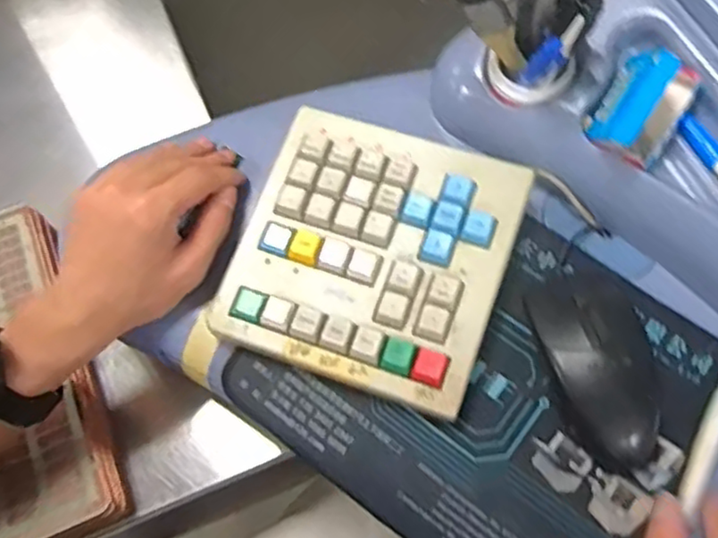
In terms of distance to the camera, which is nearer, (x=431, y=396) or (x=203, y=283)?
(x=431, y=396)

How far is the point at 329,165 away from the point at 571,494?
239 mm

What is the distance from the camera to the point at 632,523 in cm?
36.9

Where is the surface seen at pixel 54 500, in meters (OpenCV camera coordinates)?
(-0.205, 0.156, 0.465)

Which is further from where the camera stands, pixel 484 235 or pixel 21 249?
pixel 21 249

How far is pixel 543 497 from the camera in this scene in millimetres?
377

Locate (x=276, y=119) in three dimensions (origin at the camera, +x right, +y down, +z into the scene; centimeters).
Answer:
(-6.0, -11.0, 49.8)

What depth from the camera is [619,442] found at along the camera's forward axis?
0.378 m

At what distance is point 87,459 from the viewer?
47.8 cm

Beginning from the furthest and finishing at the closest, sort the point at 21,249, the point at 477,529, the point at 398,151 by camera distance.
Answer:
1. the point at 21,249
2. the point at 398,151
3. the point at 477,529

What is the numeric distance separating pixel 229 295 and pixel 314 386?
0.248ft

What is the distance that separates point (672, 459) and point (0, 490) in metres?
0.433

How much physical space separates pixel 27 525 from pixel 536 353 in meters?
0.356

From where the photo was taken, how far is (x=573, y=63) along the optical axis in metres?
0.420

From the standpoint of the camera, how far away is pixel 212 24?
915 millimetres

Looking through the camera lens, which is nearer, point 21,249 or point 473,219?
point 473,219

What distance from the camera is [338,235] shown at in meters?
0.414

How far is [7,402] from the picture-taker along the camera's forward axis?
0.405 meters

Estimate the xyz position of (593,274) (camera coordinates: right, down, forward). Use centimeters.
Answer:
(14.6, 0.3, 42.3)

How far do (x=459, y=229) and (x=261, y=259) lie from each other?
0.122m

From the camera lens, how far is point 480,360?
40.7 centimetres

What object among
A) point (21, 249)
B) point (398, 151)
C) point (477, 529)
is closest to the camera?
point (477, 529)

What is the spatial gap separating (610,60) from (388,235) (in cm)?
17.7
